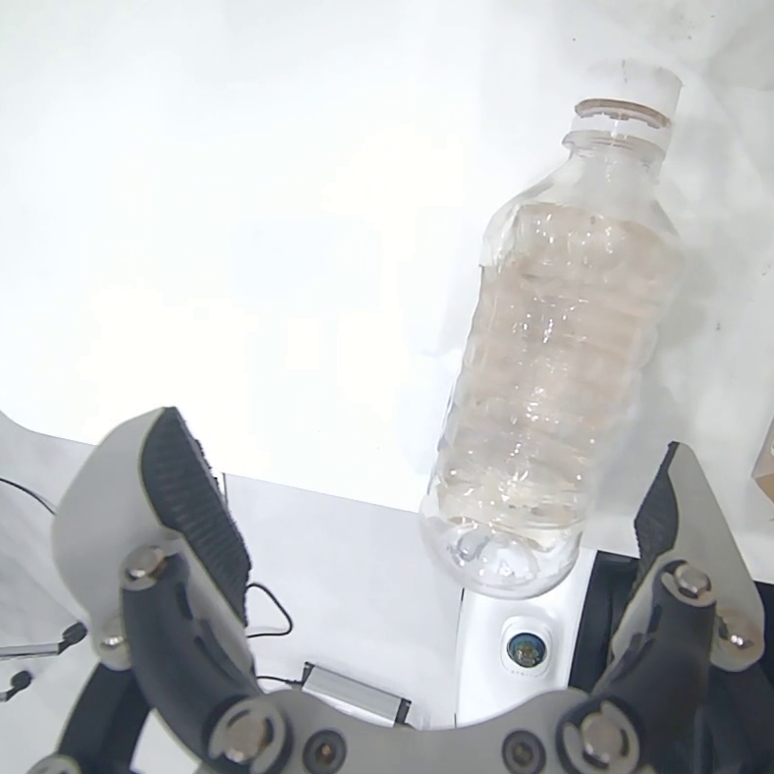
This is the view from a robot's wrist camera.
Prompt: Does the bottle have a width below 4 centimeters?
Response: No.

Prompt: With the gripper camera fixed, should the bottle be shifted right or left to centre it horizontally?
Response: Left.

